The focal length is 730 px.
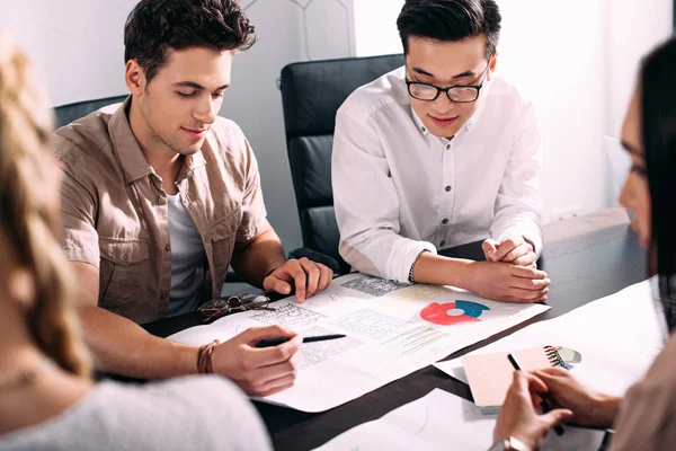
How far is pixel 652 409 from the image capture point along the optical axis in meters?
0.65

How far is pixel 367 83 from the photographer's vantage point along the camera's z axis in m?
2.03

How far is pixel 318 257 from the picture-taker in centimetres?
174

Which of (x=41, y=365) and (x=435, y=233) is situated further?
(x=435, y=233)

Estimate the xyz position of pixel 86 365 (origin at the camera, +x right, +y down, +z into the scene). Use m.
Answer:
(-0.19, 0.11, 0.56)

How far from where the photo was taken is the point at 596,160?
3.30 metres

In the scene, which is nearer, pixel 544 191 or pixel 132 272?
pixel 132 272

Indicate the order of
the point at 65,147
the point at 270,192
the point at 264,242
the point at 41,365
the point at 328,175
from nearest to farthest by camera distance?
the point at 41,365, the point at 65,147, the point at 264,242, the point at 328,175, the point at 270,192

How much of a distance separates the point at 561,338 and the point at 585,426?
26cm

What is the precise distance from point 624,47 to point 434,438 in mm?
2647

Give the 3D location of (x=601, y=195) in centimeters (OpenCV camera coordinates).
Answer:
(120, -14, 334)

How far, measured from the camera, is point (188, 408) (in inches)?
22.4

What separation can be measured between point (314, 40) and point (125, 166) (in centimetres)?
128

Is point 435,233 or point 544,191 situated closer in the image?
point 435,233

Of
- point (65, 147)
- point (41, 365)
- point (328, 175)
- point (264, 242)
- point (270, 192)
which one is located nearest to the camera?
point (41, 365)

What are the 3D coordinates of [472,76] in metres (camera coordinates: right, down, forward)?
(0.31, -0.34, 1.68)

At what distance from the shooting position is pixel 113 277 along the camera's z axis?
1578 mm

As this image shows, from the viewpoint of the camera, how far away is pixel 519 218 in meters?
1.76

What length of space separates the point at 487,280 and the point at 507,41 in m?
1.71

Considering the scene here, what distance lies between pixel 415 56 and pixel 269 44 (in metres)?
1.14

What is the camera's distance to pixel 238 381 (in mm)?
1110

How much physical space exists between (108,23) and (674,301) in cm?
191

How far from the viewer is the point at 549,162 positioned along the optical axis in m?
3.12
